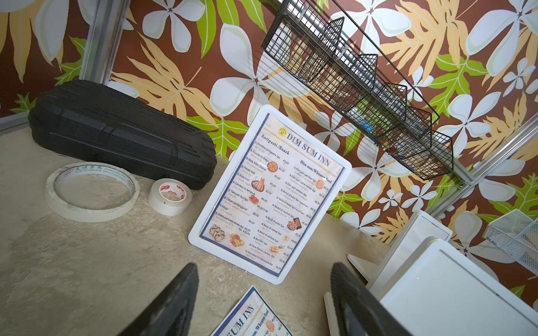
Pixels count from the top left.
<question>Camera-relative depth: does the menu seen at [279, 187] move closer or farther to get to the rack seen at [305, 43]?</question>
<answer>farther</answer>
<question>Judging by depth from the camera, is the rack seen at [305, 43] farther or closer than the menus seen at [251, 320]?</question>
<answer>farther</answer>
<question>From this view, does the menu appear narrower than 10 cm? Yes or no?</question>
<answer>No.</answer>
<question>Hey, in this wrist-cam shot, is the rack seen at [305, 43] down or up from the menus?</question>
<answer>up</answer>
